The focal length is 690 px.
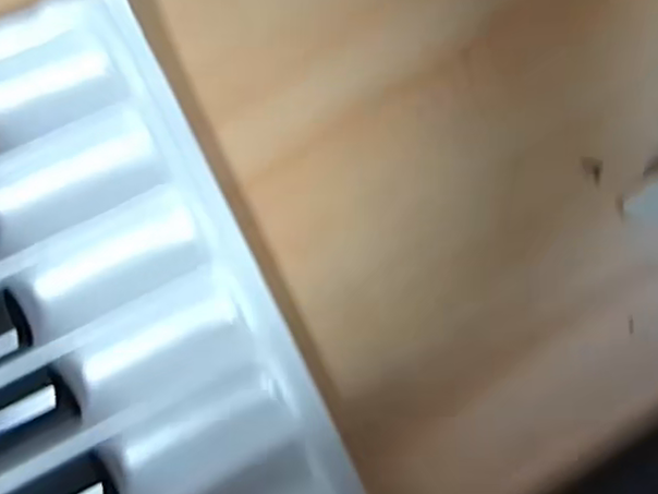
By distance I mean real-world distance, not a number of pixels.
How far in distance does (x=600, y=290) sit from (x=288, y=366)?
0.17 meters

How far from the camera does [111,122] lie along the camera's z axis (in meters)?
0.34

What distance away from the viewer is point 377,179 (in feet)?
1.19

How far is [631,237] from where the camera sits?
37.1cm

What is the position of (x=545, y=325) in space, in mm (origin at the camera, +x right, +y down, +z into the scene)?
(117, 41, 369)

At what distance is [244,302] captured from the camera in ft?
1.14

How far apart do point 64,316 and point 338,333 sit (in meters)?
0.14

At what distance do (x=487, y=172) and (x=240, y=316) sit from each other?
149 millimetres

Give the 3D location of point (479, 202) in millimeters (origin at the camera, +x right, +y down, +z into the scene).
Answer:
(82, -25, 366)

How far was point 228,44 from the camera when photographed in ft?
1.15

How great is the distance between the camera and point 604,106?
0.36 meters

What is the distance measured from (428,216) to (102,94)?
0.576ft

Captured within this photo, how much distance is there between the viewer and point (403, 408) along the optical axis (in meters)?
0.36

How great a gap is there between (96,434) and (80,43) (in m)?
0.19

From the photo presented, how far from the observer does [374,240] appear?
1.197ft

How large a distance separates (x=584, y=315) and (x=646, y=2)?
17.6 cm

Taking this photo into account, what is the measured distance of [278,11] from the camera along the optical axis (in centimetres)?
34.9

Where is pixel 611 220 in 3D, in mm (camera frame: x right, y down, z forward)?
(156, -15, 370)
